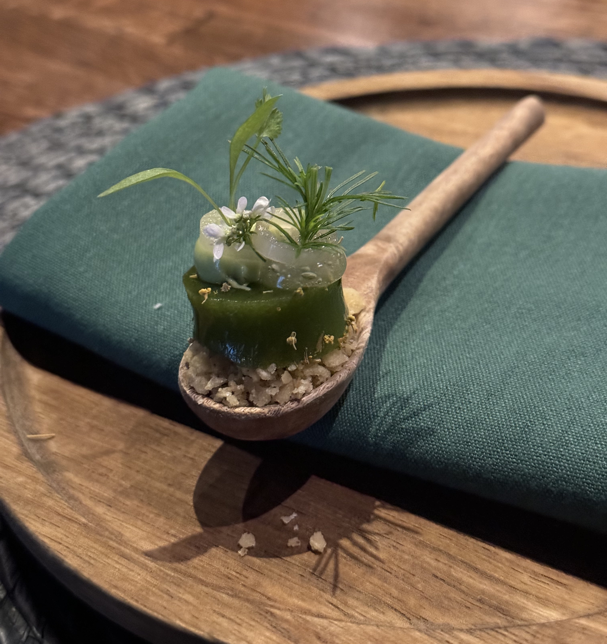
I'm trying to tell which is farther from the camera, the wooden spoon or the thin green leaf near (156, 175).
wooden spoon
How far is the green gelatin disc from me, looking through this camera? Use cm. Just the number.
17.3
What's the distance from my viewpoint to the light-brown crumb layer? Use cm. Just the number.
17.8
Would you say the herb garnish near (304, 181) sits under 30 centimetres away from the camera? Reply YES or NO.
YES
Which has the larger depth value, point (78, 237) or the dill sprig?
point (78, 237)
